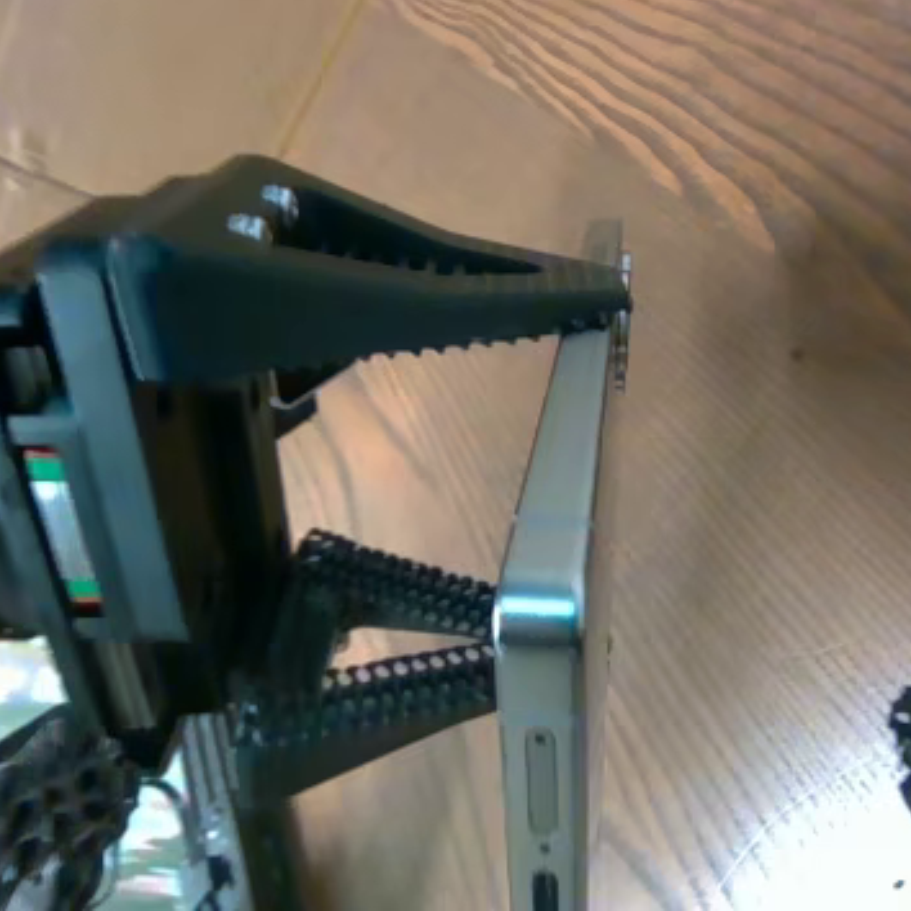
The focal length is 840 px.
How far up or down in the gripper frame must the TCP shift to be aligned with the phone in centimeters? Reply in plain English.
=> That's 2.3 centimeters up, gripper frame.
